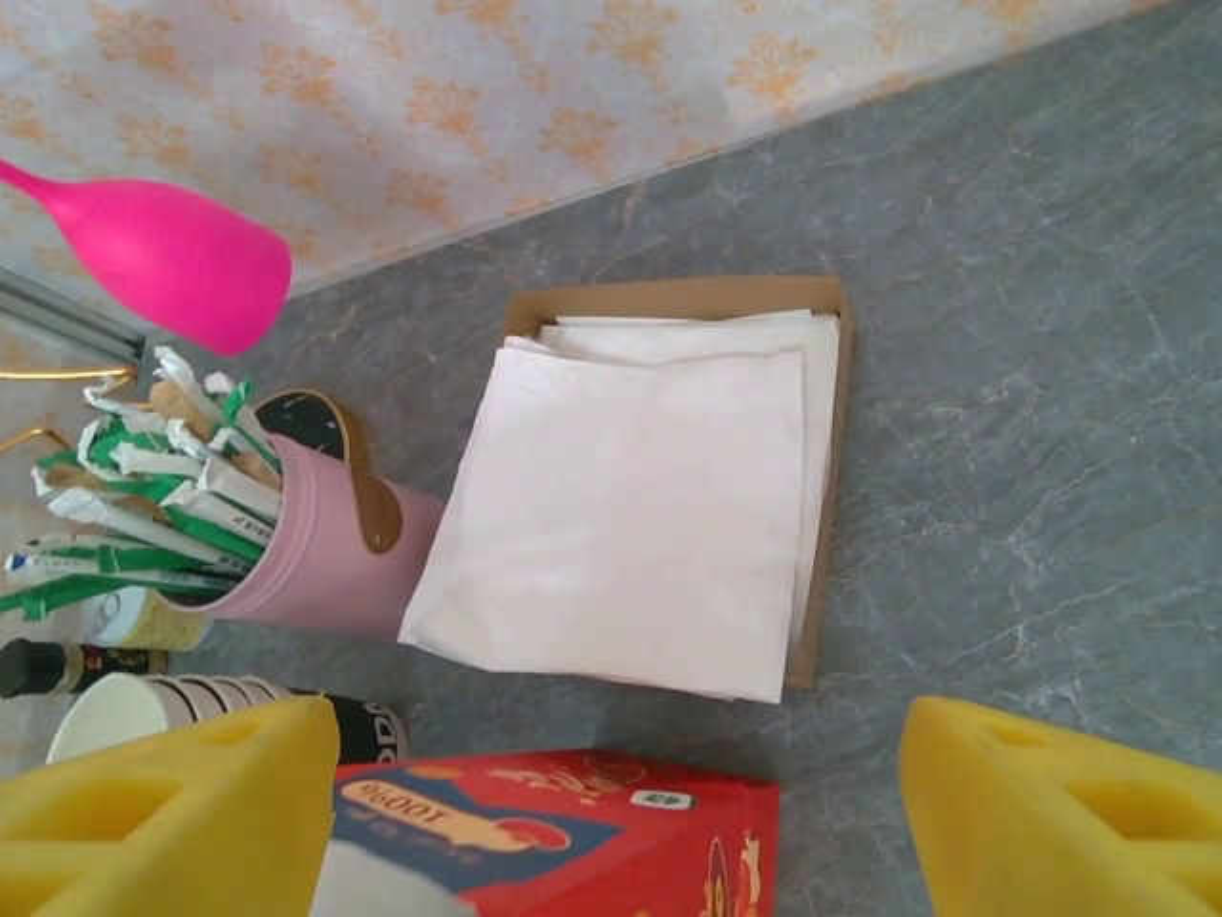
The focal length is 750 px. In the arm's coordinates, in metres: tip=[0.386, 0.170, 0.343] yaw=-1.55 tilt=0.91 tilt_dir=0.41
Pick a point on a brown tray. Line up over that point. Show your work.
Brown tray: pixel (825, 478)
Spot straight below the gripper: (911, 737)
Offset right in the picture ≈ -0.022 m
Offset up in the picture ≈ 0.129 m
Picture right, in the arm's axes = (cos(yaw), sin(yaw)) = (cos(-1.55), sin(-1.55)) = (0.021, -1.000)
Picture up, in the arm's axes = (-sin(yaw), cos(yaw)) = (1.000, 0.021)
Move = offset right × picture right + offset up × picture up = -0.022 × (0.021, -1.000) + 0.129 × (1.000, 0.021) = (0.129, 0.025) m
New position = tip + move = (0.386, 0.170) + (0.129, 0.025) = (0.515, 0.195) m
Distance to move = √(0.129² + 0.025²) = 0.131 m
Lined up to begin with (within 0.02 m)? 0.131 ≥ 0.02, so no
